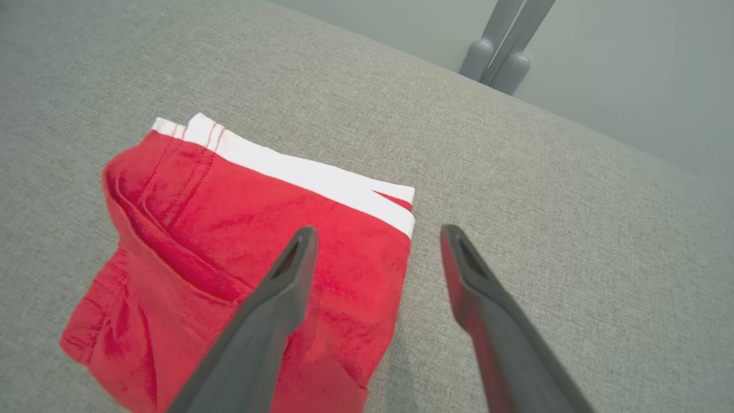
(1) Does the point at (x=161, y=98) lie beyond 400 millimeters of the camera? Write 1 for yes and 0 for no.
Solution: 0
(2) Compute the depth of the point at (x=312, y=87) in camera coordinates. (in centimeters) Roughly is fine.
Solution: About 27 centimeters.
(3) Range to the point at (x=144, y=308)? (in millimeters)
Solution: The point at (x=144, y=308) sits about 152 millimeters away.
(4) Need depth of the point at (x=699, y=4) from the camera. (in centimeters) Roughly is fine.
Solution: Depth: 38 centimeters.
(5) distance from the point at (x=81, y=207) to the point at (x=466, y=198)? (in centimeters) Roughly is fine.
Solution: 26 centimeters
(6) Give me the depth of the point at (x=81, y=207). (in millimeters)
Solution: Maybe 201 millimeters.
